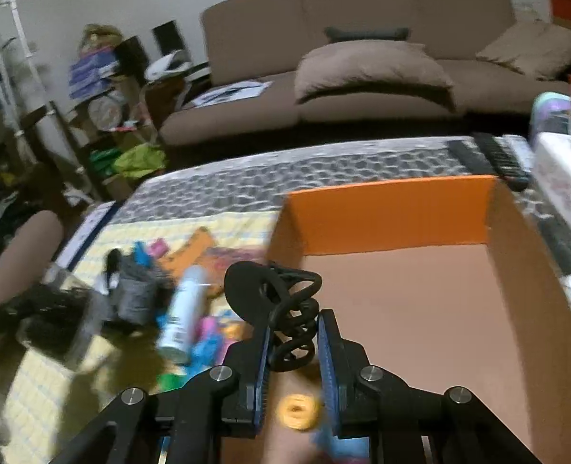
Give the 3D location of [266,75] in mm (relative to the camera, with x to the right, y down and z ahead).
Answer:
(-102, -828, 1391)

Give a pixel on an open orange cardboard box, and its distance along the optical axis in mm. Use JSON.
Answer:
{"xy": [396, 206], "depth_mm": 297}

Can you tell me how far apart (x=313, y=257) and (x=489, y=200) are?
0.222m

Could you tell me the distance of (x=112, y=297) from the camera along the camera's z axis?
30.0 centimetres

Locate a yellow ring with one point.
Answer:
(298, 410)

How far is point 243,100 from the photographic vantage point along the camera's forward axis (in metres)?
1.034

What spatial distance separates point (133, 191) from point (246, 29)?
1.075 metres

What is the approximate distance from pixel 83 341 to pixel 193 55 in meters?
1.823

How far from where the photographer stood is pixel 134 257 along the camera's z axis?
31.6cm

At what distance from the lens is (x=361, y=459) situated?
167 mm

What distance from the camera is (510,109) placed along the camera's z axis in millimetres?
770

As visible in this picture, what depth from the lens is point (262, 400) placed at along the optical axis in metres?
0.074

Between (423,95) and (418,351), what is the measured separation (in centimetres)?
87.1

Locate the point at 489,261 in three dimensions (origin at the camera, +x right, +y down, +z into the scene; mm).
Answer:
(236, 32, 280)

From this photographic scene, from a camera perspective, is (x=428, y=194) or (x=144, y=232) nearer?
(x=428, y=194)

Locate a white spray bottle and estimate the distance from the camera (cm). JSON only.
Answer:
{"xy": [182, 315], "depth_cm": 28.4}

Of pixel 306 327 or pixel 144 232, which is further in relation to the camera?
pixel 144 232

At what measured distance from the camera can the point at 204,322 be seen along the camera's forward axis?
0.994ft

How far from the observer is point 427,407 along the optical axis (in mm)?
64

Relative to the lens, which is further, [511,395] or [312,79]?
[312,79]
